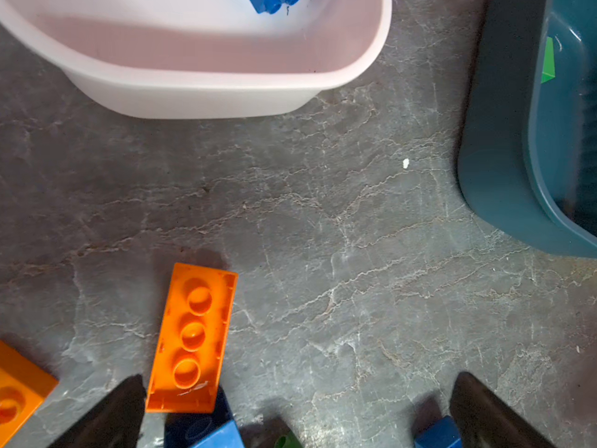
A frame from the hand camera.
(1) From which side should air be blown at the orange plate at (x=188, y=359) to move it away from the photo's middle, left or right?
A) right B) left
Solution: A)
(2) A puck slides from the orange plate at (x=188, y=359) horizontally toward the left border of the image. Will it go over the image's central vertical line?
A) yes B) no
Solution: B)
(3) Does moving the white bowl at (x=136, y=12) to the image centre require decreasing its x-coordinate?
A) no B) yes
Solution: A)
